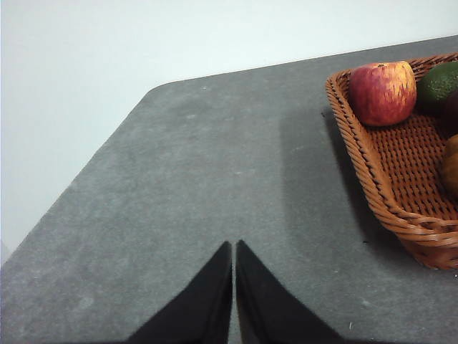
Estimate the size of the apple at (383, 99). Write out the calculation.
Physical size ≈ 6.6 cm
Edges: (380, 63), (385, 124)
Size in the image = √((385 − 380)² + (124 − 63)²) = 61 px
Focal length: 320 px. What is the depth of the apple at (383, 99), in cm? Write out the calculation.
Depth = focal length × physical size / size in the image = 320 × 6.6 / 61 = 34.6 cm
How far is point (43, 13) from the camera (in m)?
0.687
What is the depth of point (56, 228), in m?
0.355
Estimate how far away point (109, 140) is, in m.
0.531
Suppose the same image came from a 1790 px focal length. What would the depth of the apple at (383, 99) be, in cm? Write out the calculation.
Depth = focal length × physical size / size in the image = 1790 × 6.6 / 61 = 193.7 cm
